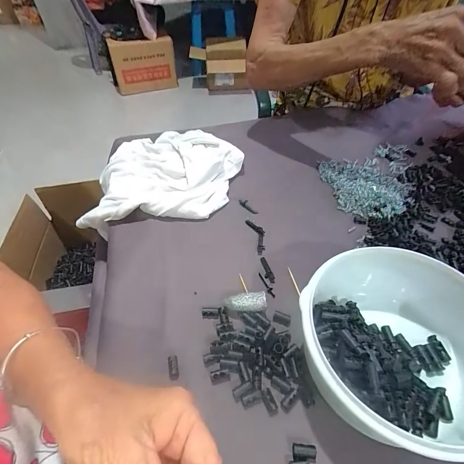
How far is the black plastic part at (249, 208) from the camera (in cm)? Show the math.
Opposite edges: (239, 199), (257, 213)
Real span ~ 3.5 cm
Span in pixels = sqrt((257 - 239)**2 + (213 - 199)**2) = 23 px
Focal length ~ 280 px
Distance from the camera = focal length * real span / span in pixels = 280 * 3.5 / 23 = 42.6 cm
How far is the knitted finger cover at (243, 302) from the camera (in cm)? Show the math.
Opposite edges: (224, 304), (267, 301)
Real span ~ 4.7 cm
Span in pixels = sqrt((267 - 224)**2 + (304 - 301)**2) = 43 px
Distance from the camera = focal length * real span / span in pixels = 280 * 4.7 / 43 = 30.6 cm
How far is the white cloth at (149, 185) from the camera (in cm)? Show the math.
Opposite edges: (75, 222), (228, 187)
Real span ~ 25.3 cm
Span in pixels = sqrt((228 - 75)**2 + (222 - 187)**2) = 157 px
Distance from the camera = focal length * real span / span in pixels = 280 * 25.3 / 157 = 45.1 cm
